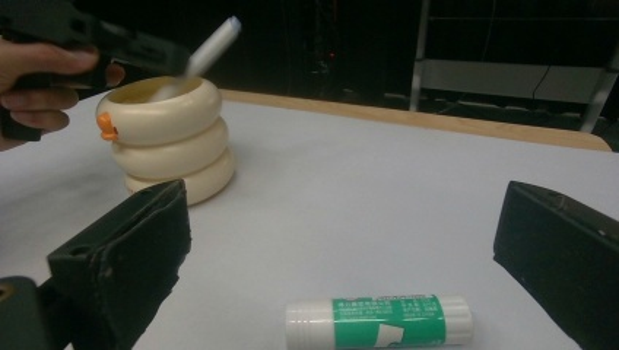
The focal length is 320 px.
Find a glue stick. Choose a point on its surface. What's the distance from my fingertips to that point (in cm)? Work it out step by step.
Where the fingertips would meet: pixel (334, 193), depth ≈ 11.2 cm
Glue stick: pixel (406, 321), depth ≈ 16.2 cm
Forward = object depth - fingertip depth = 16.2 - 11.2 = 5.0 cm
Right of the fingertips ≈ 4.1 cm
Down from the fingertips ≈ 6.9 cm
Straight-line distance = √(forward² + right² + down²) = √(5.0² + 4.1² + 6.9²) = 9.5 cm
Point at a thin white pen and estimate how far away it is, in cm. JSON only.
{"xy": [222, 38], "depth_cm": 27.3}
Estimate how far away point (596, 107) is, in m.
1.32
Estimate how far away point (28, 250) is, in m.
0.26
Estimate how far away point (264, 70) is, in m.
1.66
